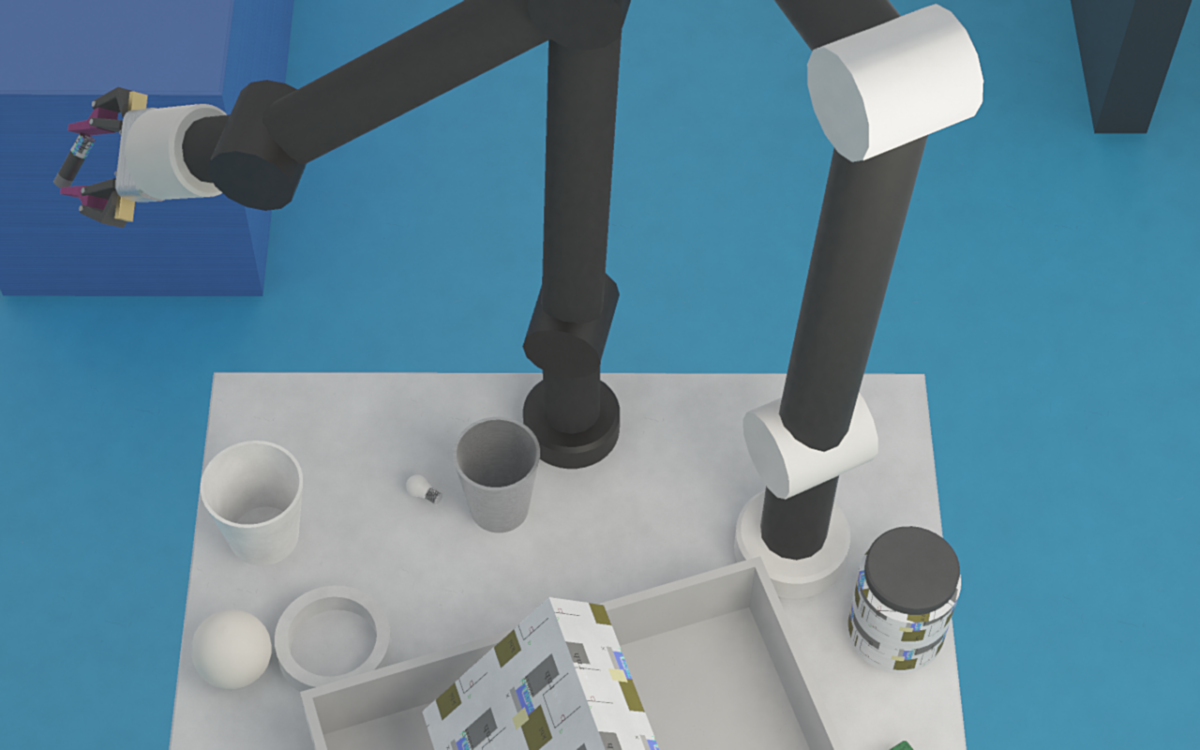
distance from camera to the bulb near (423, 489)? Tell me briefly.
Around 189 cm.
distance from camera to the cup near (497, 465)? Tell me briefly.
Around 189 cm.
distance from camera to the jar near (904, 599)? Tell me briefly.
Around 172 cm.
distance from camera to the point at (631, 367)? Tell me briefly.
Around 299 cm.
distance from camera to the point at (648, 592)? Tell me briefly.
Around 177 cm.
